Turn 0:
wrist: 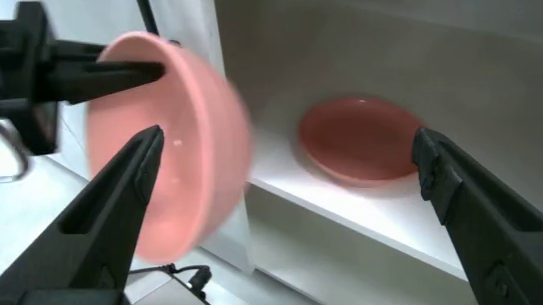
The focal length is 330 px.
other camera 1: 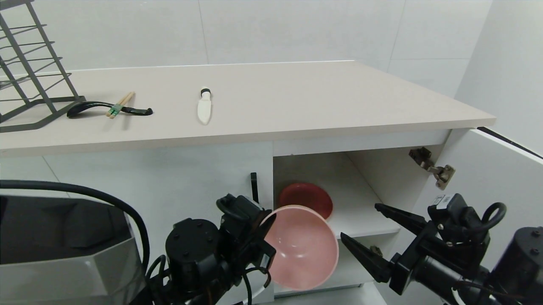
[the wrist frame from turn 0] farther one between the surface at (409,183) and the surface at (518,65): the surface at (518,65)
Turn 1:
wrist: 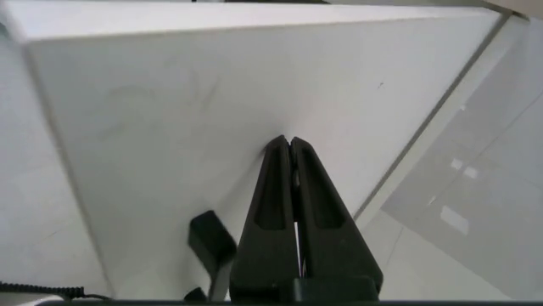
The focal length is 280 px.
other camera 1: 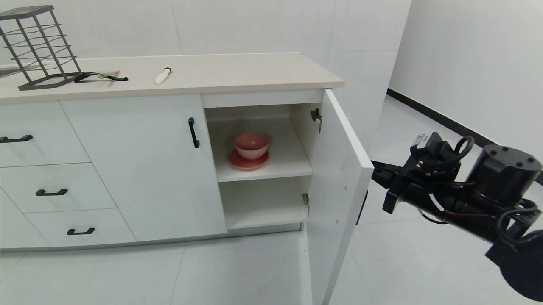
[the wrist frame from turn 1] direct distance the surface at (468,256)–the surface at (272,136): 117 cm
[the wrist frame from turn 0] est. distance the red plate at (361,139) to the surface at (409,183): 8 cm
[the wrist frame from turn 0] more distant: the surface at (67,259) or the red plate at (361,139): the red plate at (361,139)
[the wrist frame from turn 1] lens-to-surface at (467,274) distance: 96 cm
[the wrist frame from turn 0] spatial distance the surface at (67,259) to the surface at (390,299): 58 cm
